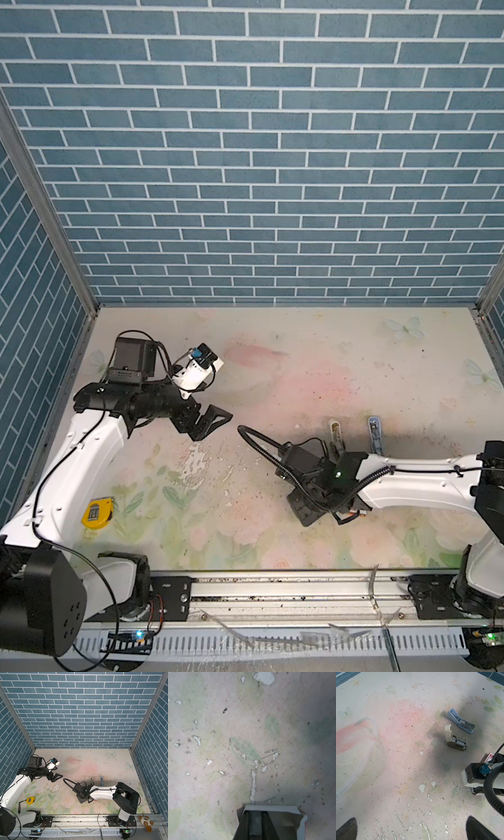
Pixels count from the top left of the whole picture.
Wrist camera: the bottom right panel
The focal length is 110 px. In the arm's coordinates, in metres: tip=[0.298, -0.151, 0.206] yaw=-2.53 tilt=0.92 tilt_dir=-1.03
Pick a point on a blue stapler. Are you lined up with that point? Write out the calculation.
Blue stapler: at (461, 721)
Going straight down, the gripper lands at: (402, 818)
Offset right in the picture: about 0.199 m
Offset up in the picture: about 0.283 m
Picture right, in the arm's axes = (cos(yaw), sin(yaw)) = (cos(-2.53), sin(-2.53)) = (-0.819, -0.574)
Picture up, in the arm's axes = (-sin(yaw), cos(yaw)) = (0.574, -0.819)
Move = offset right * picture right + offset up * picture up = 0.199 * (-0.819, -0.574) + 0.283 * (0.574, -0.819) = (-0.001, -0.346) m
Goal = tip + move = (0.298, -0.151) + (-0.001, -0.346) = (0.297, -0.497) m
Length of the move = sqrt((-0.001)^2 + (-0.346)^2) = 0.346 m
Lined up (within 0.02 m)? 0.346 >= 0.02, so no
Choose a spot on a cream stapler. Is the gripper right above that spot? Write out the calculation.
Cream stapler: at (454, 739)
Going straight down, the gripper lands at: (402, 818)
Offset right in the picture: about 0.156 m
Offset up in the picture: about 0.203 m
Picture right, in the arm's axes = (cos(yaw), sin(yaw)) = (cos(-2.53), sin(-2.53)) = (-0.819, -0.574)
Picture up, in the arm's axes = (-sin(yaw), cos(yaw)) = (0.574, -0.819)
Move = offset right * picture right + offset up * picture up = 0.156 * (-0.819, -0.574) + 0.203 * (0.574, -0.819) = (-0.011, -0.256) m
Goal = tip + move = (0.298, -0.151) + (-0.011, -0.256) = (0.287, -0.407) m
Length of the move = sqrt((-0.011)^2 + (-0.256)^2) = 0.256 m
Lined up (within 0.02 m)? 0.256 >= 0.02, so no
